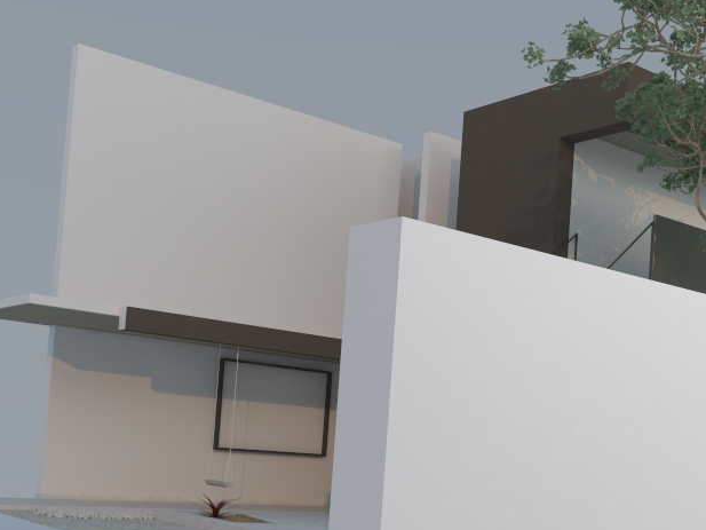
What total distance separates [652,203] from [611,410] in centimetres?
806

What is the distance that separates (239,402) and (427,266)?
8447 millimetres

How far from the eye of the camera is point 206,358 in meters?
13.9

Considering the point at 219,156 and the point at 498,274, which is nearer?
the point at 498,274

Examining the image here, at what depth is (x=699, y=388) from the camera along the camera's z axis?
7907 millimetres

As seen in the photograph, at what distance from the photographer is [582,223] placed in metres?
13.7

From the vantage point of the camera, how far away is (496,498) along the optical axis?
6387mm

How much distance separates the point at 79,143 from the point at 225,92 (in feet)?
8.01

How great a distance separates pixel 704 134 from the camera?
37.7 feet

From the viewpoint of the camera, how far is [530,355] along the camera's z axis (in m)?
6.70

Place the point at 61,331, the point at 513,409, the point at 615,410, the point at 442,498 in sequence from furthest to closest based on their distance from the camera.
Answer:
1. the point at 61,331
2. the point at 615,410
3. the point at 513,409
4. the point at 442,498

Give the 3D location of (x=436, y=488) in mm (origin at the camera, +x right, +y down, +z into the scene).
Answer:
(512, 1349, 6069)

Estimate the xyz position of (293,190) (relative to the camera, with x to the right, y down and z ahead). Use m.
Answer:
(-0.88, -1.09, 15.15)

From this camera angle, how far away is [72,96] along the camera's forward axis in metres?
13.1

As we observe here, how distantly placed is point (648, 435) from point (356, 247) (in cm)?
275

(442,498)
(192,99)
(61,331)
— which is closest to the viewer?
(442,498)

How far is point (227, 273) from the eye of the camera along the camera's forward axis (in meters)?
14.3

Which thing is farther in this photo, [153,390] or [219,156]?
[219,156]

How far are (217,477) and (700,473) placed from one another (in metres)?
7.63

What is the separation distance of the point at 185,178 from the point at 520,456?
8.52 m

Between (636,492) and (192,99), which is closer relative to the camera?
(636,492)

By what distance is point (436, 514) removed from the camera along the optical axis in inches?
238

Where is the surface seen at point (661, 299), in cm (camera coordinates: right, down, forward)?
(228, 26, 767)
